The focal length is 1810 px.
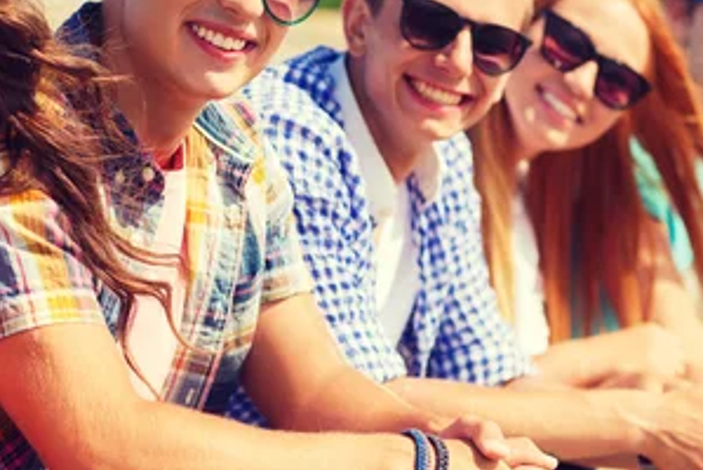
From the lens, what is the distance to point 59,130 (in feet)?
9.69

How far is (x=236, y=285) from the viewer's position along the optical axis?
334cm

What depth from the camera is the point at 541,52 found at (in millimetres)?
4886

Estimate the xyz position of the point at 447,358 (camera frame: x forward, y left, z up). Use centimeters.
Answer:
(435, -23, -29)

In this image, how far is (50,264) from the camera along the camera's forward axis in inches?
114

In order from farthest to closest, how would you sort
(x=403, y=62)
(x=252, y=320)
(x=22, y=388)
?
(x=403, y=62) → (x=252, y=320) → (x=22, y=388)

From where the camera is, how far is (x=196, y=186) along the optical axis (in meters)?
3.26

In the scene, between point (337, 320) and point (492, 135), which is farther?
point (492, 135)

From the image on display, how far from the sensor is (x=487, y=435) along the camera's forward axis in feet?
10.7

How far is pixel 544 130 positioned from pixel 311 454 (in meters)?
2.04

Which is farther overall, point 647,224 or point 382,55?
point 647,224

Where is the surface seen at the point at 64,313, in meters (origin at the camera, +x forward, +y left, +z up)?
(2.88, 0.46, -0.13)

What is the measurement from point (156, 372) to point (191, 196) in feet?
1.05

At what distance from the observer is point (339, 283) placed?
3.83m

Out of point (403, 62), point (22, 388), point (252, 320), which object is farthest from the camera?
point (403, 62)

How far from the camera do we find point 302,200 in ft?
12.7

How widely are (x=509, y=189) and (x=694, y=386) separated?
1049 mm

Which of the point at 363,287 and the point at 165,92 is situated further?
the point at 363,287

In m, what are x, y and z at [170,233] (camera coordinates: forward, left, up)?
(3.18, 0.32, 0.00)

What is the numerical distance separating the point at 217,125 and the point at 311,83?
0.92 m

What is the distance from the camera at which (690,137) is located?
207 inches

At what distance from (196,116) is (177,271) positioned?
0.30 m

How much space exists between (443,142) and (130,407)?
174cm
